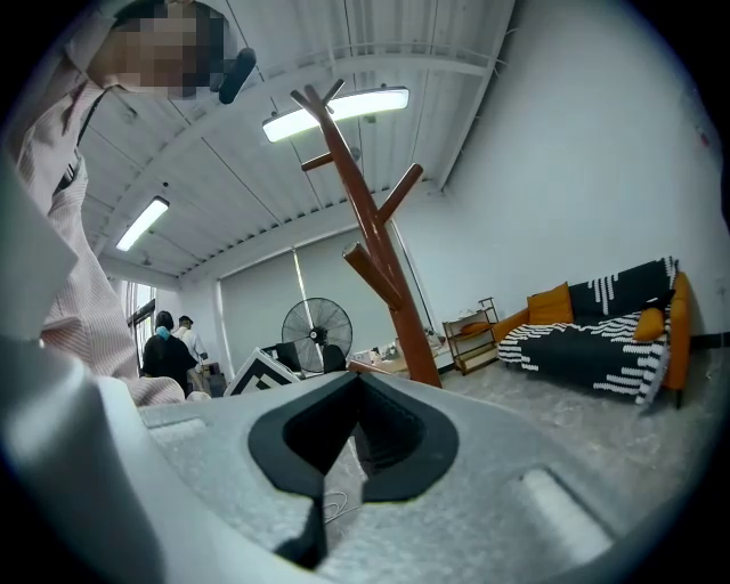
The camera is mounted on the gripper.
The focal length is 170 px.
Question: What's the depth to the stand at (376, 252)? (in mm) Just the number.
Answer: 210

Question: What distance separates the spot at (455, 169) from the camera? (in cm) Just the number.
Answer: 209.8

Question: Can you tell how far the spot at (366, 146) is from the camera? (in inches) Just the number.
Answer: 66.4

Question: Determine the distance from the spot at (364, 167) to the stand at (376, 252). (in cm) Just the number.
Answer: 236.6

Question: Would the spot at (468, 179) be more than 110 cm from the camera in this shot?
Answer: yes

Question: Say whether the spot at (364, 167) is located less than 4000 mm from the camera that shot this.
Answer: yes

